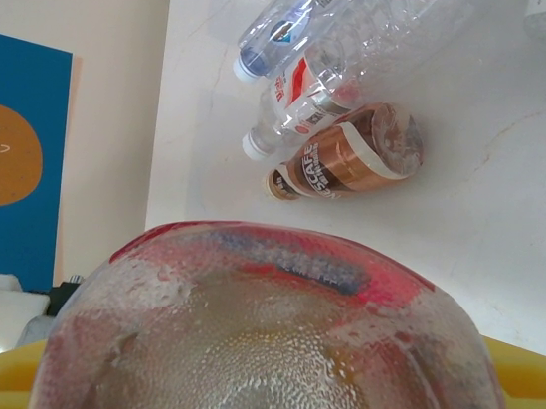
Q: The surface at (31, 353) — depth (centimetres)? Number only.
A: 7.1
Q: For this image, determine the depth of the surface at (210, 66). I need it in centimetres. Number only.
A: 54.3
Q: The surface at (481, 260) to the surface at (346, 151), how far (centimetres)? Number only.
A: 11.5
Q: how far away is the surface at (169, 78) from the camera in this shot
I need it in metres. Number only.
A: 0.645
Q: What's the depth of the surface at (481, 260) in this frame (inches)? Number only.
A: 10.3
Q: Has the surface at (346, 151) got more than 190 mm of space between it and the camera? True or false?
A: true
